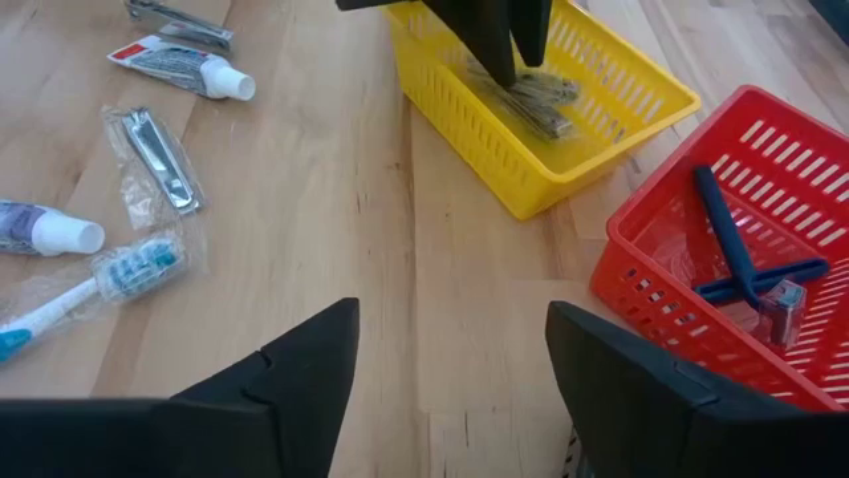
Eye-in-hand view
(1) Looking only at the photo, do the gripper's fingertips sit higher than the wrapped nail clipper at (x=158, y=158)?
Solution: no
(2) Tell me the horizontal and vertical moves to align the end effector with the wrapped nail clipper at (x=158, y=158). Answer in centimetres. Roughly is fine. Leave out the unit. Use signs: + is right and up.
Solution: -16, 2
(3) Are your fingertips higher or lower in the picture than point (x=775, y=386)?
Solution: higher
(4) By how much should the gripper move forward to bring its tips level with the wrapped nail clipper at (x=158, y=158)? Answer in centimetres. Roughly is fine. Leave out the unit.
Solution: 14
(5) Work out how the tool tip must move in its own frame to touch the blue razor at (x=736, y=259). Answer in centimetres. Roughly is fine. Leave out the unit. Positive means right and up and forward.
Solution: 15, -3, 11
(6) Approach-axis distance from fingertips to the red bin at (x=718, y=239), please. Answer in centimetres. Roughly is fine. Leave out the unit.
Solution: 12
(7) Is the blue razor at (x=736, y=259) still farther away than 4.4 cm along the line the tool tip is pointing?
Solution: yes
